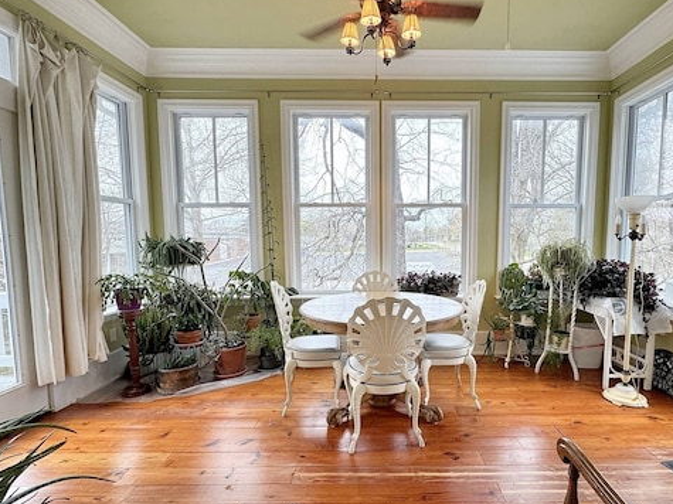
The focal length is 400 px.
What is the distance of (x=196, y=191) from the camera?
13.5 ft

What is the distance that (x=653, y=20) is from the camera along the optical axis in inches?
113

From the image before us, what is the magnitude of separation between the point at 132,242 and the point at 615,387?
4.26 m

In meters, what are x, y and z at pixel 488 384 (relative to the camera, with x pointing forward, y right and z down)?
(3.04, 1.24, 1.08)

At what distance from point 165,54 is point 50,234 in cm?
203

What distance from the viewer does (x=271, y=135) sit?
3948 mm

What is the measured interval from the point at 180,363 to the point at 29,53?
7.53ft

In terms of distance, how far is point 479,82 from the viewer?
3.70m

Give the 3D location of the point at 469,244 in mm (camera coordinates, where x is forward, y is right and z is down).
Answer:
(3788, 1326, -70)

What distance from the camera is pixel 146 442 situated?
7.98 feet

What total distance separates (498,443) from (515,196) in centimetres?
246

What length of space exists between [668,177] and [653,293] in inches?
38.1

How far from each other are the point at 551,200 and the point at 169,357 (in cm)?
378

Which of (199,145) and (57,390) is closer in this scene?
(57,390)

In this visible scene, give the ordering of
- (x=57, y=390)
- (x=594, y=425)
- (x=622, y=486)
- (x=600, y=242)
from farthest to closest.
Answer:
(x=600, y=242) > (x=57, y=390) > (x=594, y=425) > (x=622, y=486)

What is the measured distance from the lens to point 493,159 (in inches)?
147

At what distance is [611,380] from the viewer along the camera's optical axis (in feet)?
9.77

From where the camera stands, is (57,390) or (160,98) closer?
(57,390)

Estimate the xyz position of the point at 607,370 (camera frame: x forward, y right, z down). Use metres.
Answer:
(2.76, 2.07, 0.91)

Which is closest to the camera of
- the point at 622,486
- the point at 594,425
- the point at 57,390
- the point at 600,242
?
the point at 622,486

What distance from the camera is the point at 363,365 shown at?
2256 millimetres

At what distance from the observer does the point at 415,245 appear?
392 cm
